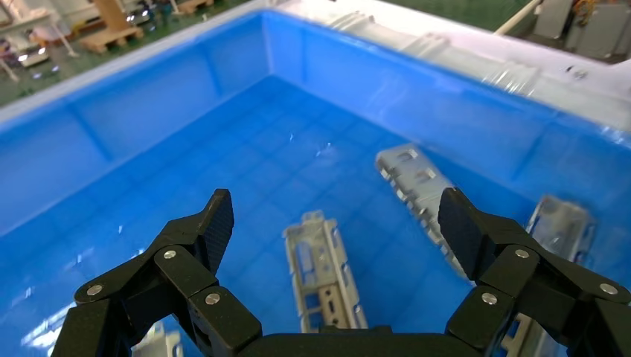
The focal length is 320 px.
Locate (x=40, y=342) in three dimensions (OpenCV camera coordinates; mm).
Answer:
(-165, 96, 192)

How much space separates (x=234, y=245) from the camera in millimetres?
232

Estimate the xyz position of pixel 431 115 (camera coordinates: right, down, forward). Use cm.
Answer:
(9.7, -5.6, 27.0)

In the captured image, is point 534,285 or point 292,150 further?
point 292,150

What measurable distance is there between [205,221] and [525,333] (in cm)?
17.8

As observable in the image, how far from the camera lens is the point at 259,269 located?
219 mm

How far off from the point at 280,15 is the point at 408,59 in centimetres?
14.0

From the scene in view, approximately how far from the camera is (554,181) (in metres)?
0.233

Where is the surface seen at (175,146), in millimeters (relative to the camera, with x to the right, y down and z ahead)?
(-130, -34, 298)

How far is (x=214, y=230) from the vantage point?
0.129 meters

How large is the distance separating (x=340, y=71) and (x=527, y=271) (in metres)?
0.254

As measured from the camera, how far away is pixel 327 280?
202 mm

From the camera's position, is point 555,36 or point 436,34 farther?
point 555,36

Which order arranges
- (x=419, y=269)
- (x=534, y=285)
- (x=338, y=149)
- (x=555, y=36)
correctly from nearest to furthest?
1. (x=534, y=285)
2. (x=419, y=269)
3. (x=338, y=149)
4. (x=555, y=36)

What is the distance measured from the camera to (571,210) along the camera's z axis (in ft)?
0.716

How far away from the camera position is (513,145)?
0.239 meters

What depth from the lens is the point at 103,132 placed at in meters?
0.261

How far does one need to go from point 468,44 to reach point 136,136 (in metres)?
0.404

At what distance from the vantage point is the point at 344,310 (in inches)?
7.27

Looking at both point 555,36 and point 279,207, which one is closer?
point 279,207

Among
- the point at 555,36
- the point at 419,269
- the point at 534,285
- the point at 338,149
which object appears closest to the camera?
the point at 534,285

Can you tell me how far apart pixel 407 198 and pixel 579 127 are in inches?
4.62

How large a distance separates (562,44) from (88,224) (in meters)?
1.354
